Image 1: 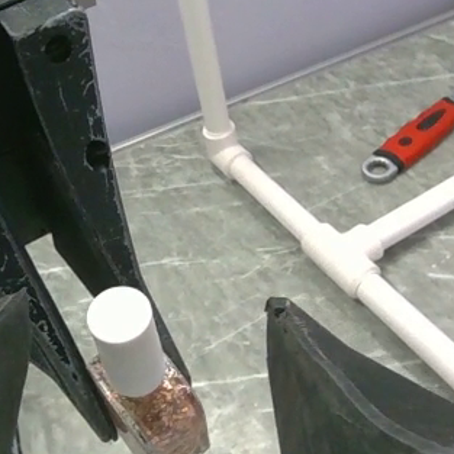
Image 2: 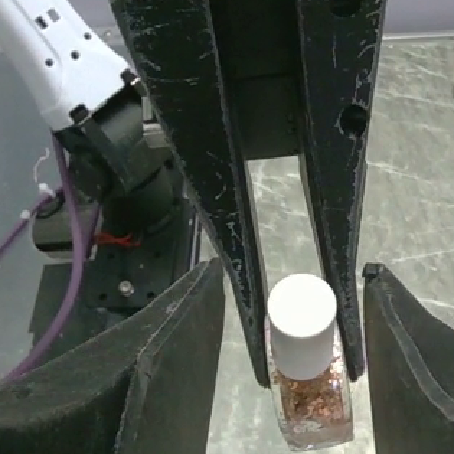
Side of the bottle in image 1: left.
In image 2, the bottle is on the right.
